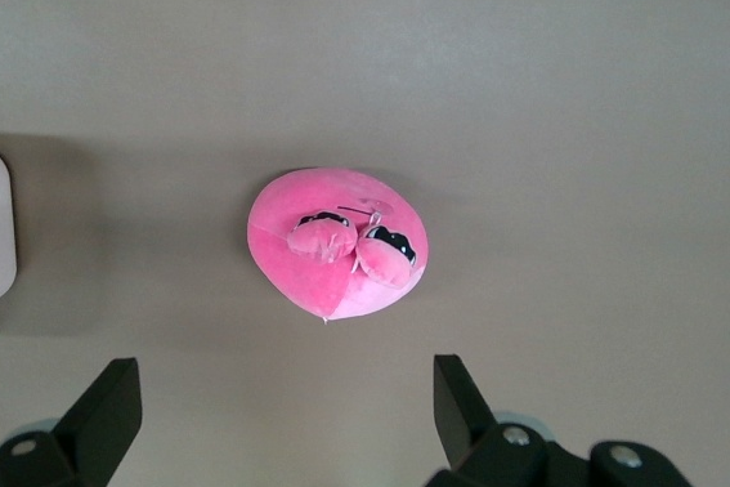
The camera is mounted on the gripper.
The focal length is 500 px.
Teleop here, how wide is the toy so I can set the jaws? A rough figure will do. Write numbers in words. Seven inches.
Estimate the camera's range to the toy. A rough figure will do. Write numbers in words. Sixteen inches.
